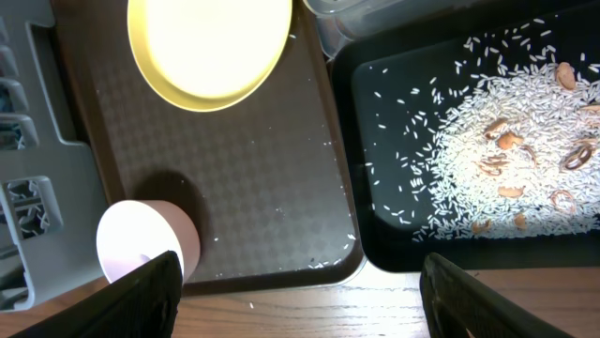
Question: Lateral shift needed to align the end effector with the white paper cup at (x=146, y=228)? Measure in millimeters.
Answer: Left 181 millimeters

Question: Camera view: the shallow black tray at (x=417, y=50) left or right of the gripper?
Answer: Right

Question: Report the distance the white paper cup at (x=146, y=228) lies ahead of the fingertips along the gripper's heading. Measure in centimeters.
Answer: 22.5 centimeters

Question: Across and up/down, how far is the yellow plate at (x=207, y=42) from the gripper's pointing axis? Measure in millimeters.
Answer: Left 94 millimeters and up 58 millimeters

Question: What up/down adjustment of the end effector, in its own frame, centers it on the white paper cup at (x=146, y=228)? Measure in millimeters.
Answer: Down 145 millimeters

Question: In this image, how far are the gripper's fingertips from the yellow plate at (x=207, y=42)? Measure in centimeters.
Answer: 28.7 centimeters

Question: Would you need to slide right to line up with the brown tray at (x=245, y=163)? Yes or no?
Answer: No

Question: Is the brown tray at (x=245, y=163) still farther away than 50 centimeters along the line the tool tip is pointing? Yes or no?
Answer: No

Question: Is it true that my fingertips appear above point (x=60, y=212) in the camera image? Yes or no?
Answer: No

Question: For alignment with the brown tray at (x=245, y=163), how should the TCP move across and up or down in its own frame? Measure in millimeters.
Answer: Left 56 millimeters and down 58 millimeters

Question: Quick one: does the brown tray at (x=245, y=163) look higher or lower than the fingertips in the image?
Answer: Higher

